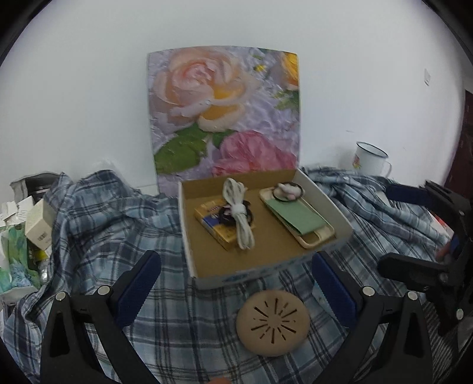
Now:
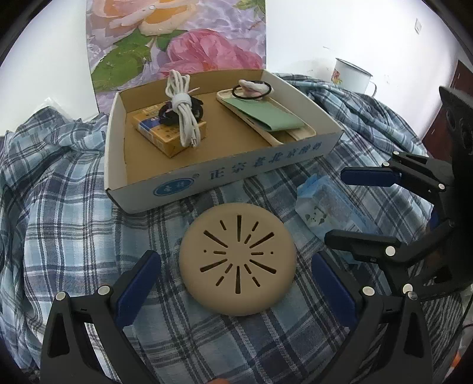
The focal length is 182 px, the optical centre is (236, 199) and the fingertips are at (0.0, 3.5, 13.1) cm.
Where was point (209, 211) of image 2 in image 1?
[257, 294]
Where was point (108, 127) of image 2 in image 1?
[180, 221]
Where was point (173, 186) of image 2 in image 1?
[235, 278]
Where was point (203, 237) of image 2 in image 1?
[253, 310]
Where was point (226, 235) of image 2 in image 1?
[267, 310]
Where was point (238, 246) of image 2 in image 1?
[274, 316]
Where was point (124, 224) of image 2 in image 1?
[196, 296]
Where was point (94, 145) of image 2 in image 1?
[161, 226]
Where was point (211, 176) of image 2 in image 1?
[260, 272]
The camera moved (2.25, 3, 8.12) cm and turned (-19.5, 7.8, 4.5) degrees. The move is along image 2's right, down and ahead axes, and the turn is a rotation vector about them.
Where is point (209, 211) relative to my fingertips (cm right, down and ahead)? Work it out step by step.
Same point in image 1: (257, 294)
Lens distortion: too large to triangulate
Depth ≈ 13.2 cm
Right of the camera = (x − centre x) × depth / focal length = (209 − 236) × 13.2 / 182 = -2.0 cm
Down from the camera = (y − centre y) × depth / focal length = (211 − 199) × 13.2 / 182 = 0.9 cm
Offset = (right, down, depth) − fingertips = (-2.0, 0.9, 13.2) − (0.0, 3.5, 13.1) = (-2.0, -2.6, 0.1) cm
Would the fingertips close on that exact spot? no
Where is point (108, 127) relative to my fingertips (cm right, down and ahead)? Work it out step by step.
Same point in image 1: (180, 221)
Lens distortion: too large to triangulate
Depth ≈ 13.3 cm
Right of the camera ≈ -12.3 cm
Down from the camera ≈ -6.9 cm
Offset = (right, down, depth) − fingertips = (-12.3, -6.9, 13.3) − (0.0, 3.5, 13.1) = (-12.3, -10.4, 0.2) cm
Would the fingertips close on that exact spot? no
